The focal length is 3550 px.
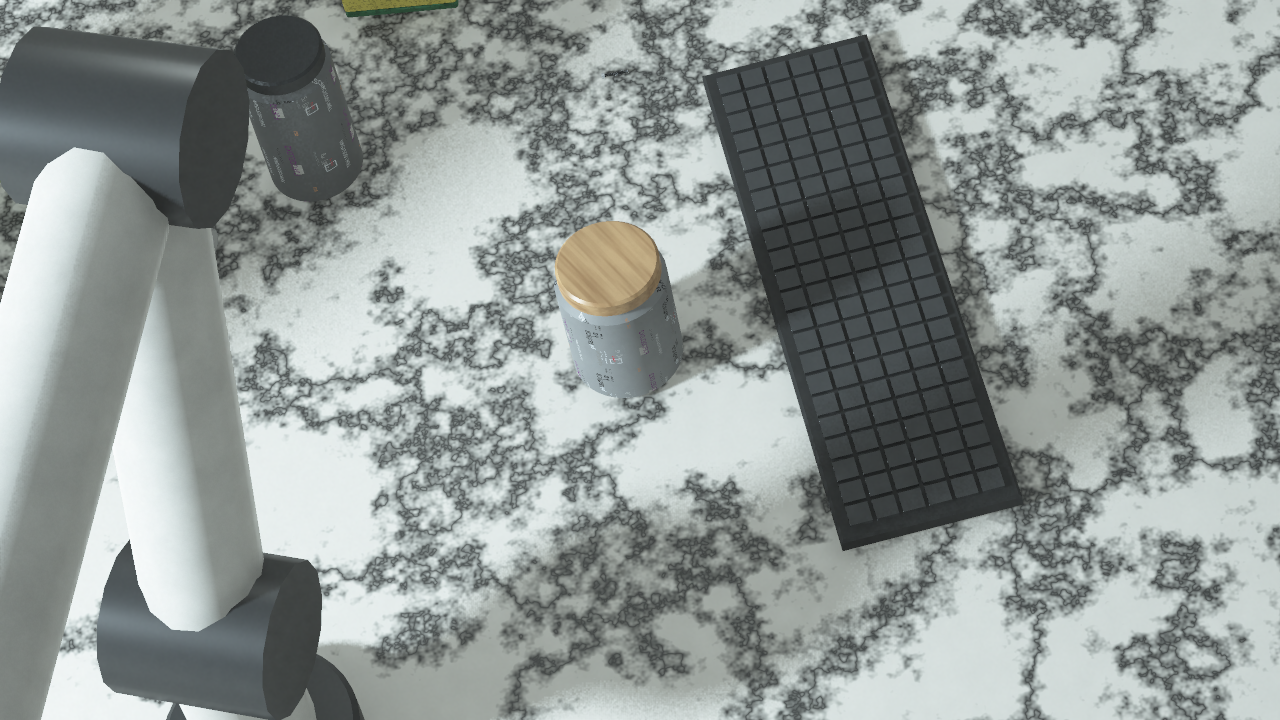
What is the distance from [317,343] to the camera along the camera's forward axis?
2.634m

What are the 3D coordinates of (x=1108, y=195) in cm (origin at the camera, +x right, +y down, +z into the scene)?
(34.5, -12.1, 261.4)

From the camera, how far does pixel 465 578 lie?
2.503m

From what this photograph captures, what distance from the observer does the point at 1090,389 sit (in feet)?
8.274

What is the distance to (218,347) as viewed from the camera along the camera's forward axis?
83.98 inches

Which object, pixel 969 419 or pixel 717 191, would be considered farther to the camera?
pixel 717 191

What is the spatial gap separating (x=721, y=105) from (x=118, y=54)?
0.767 meters

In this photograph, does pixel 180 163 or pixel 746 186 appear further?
pixel 746 186

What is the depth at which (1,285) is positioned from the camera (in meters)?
2.704

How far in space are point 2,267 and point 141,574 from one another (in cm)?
54.4

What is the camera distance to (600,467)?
254.0cm

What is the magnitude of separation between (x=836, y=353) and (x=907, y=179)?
16.3 centimetres

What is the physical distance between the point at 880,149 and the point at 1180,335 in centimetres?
27.2

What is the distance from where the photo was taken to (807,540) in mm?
2483

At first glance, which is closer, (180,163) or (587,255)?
(180,163)

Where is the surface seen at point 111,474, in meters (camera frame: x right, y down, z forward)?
(-0.386, 0.084, 2.593)

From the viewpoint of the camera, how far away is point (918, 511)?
2.468 metres
